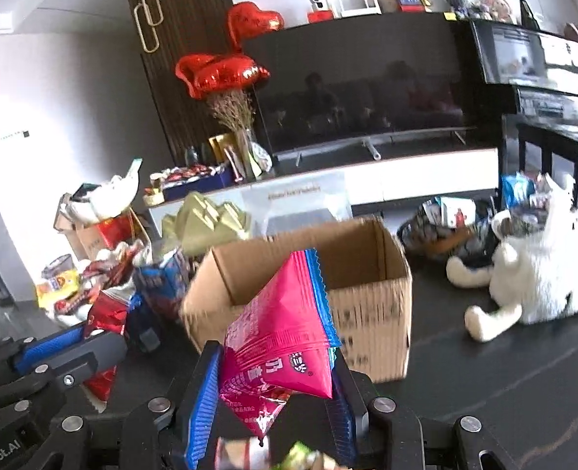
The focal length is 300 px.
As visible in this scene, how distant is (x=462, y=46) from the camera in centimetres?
124.4

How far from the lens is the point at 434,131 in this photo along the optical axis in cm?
150.5

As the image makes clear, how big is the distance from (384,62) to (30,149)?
2579 millimetres

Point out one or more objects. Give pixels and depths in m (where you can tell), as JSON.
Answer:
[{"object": "white plush toy", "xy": [545, 263]}, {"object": "red packet", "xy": [108, 312], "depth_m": 0.128}, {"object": "cardboard box", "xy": [370, 331], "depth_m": 0.281}]

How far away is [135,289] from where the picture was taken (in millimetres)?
446

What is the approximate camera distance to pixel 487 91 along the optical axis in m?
1.196

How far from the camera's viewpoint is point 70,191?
210.0cm

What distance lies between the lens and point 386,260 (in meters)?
0.368

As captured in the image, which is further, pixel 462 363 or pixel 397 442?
pixel 462 363

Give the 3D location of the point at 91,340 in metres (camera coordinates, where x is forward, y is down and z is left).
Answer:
(0.113, 0.048, 0.093)

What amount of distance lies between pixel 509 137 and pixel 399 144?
2.088ft

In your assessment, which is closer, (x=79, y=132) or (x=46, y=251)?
(x=46, y=251)

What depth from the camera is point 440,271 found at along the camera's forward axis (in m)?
0.484

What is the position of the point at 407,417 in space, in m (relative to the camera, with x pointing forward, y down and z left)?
(0.066, 0.048, -0.033)

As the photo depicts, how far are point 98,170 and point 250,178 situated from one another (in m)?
1.885

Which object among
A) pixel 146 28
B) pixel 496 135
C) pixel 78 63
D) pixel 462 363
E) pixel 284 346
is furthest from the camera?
pixel 78 63

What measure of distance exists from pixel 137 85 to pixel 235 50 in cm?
241.4

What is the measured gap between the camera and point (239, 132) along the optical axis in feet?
5.286
